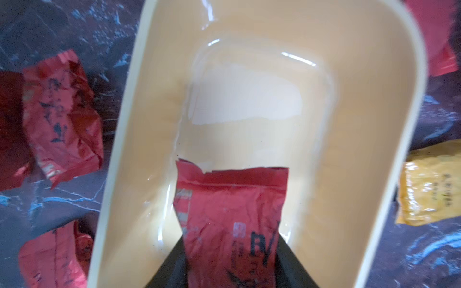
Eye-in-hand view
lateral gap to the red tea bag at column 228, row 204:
Left 0.1 centimeters
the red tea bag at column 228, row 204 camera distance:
7.1 centimeters
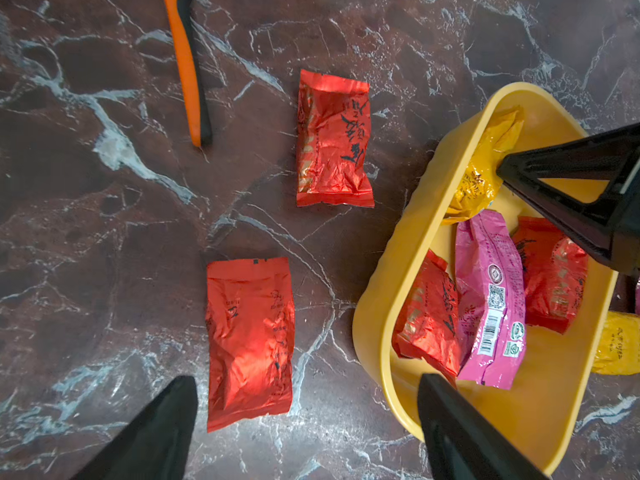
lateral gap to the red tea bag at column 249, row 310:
Left 3.6 centimeters
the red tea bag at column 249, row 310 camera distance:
18.0 centimeters
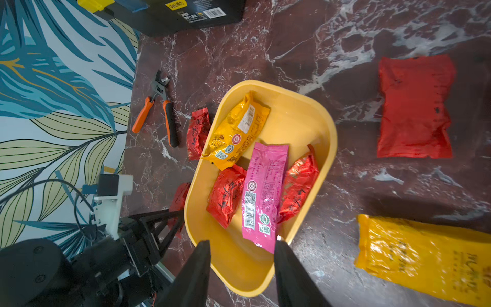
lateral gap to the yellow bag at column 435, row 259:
Right 16.7 centimeters
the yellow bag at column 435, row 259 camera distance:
14.8 centimeters
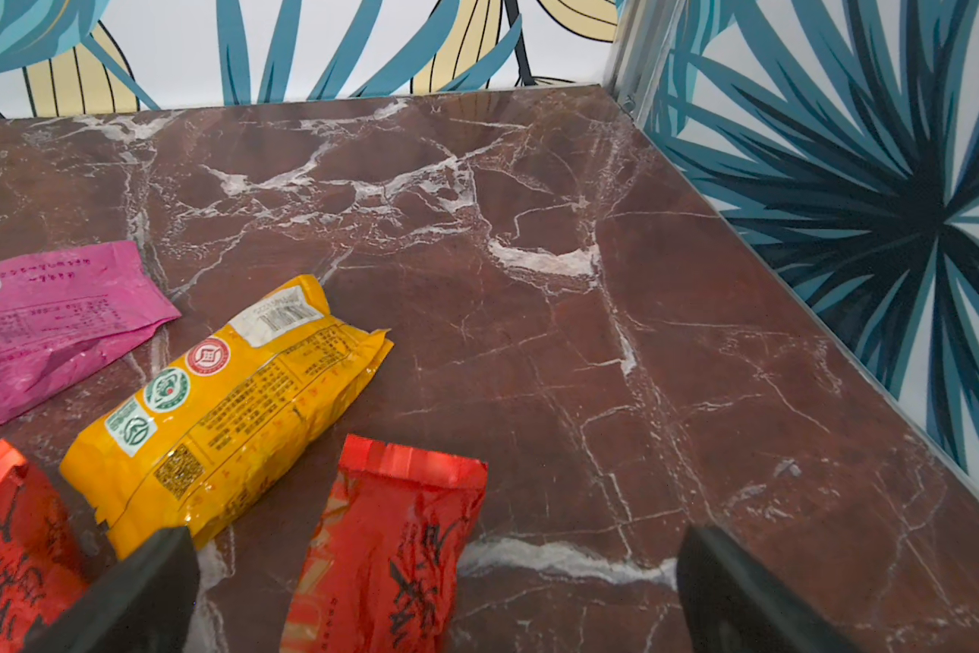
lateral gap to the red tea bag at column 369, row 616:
Left 1.9 centimeters
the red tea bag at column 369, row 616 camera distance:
14.5 centimeters
